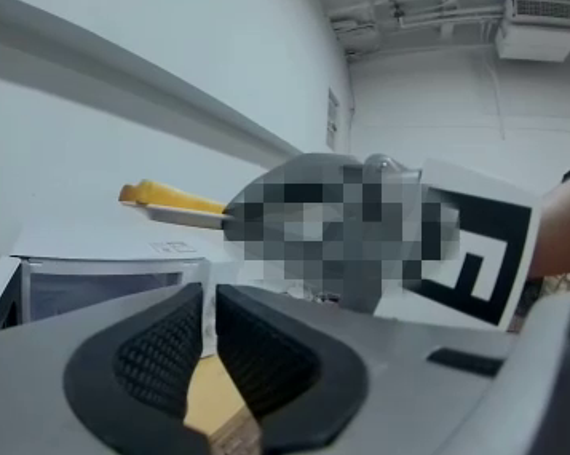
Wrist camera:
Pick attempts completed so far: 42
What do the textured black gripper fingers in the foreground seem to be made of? Rubber or flexible plastic
Tell me how far it is between pixel x=350, y=42 and the spot near x=170, y=198. Use a full sentence. The vector from pixel x=350, y=42 to the spot near x=170, y=198 has a length of 342.6 centimetres.
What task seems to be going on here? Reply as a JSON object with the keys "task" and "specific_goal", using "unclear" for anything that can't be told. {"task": "handling objects with a gripper", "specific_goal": "unclear"}
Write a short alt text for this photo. A close-up view past a gripper's black fingers shows a partly pixelated grey object and a black-and-white square marker in a white-walled room.
How far is the spot near x=170, y=198 from where the picture was taken? Use a full sentence. Relative to the camera, the spot near x=170, y=198 sits at a depth of 17.1 centimetres.
Quick one: depth of pixel x=5, y=91? Use a full sentence. Seen from the camera, pixel x=5, y=91 lies at a depth of 28.1 centimetres.
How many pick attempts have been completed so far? So far, 42 pick attempts have been completed.
